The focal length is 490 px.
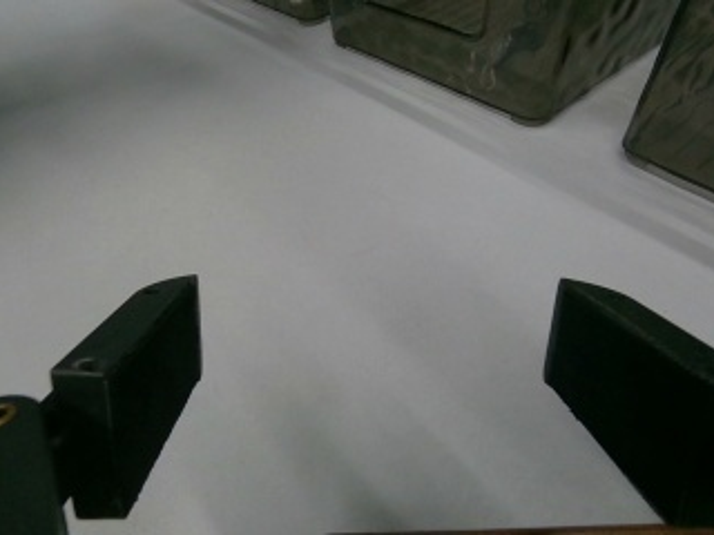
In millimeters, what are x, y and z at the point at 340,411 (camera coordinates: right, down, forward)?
(-5, 42, 143)

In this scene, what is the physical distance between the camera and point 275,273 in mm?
180

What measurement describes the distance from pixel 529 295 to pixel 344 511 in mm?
90

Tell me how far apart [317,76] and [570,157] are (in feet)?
0.47

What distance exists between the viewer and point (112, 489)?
6.3 centimetres

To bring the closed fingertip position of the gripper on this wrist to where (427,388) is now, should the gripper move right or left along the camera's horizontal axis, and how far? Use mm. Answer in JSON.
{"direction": "right", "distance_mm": 19}

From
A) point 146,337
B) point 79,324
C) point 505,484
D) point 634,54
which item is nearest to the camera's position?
point 146,337

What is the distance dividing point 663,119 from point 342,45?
0.596 feet

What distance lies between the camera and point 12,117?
11.13 inches

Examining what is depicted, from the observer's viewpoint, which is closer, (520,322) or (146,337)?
(146,337)

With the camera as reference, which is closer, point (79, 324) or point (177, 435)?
point (177, 435)

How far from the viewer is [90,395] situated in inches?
2.37

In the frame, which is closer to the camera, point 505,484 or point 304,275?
point 505,484

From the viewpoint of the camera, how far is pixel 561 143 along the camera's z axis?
0.704 ft

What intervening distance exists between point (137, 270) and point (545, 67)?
187 mm

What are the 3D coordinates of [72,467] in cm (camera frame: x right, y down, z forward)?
(-3.8, 2.7, 6.2)

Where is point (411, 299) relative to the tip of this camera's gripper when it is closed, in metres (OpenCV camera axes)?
(0.017, 0.004, 0.054)

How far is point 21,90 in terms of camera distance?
30.5 centimetres

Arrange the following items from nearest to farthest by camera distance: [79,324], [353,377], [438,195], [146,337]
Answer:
1. [146,337]
2. [353,377]
3. [79,324]
4. [438,195]

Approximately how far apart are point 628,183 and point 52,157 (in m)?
0.28

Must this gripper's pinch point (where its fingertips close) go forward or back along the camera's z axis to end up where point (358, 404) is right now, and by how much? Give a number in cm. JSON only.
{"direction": "forward", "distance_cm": 3.1}

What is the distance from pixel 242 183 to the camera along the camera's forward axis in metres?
0.22

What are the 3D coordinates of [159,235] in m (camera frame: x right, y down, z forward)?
(-0.084, -0.014, 0.200)

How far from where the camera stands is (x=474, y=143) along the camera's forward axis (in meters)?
0.22

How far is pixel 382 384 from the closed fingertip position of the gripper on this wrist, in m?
0.04

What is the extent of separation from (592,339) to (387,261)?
0.10m

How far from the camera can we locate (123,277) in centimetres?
18.6
